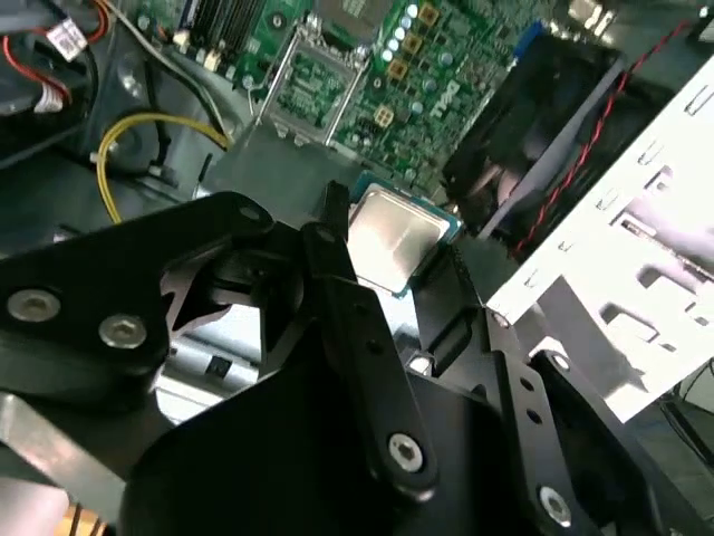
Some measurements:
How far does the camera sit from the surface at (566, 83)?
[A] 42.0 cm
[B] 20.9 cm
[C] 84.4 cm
[B] 20.9 cm
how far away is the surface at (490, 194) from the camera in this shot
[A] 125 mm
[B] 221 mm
[B] 221 mm
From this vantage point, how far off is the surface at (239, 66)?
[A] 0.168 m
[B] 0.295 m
[B] 0.295 m
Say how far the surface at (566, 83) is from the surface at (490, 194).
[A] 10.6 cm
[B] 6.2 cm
[B] 6.2 cm
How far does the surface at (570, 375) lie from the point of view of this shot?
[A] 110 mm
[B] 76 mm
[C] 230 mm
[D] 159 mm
[A] 110 mm
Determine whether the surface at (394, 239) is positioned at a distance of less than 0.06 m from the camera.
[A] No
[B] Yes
[A] No
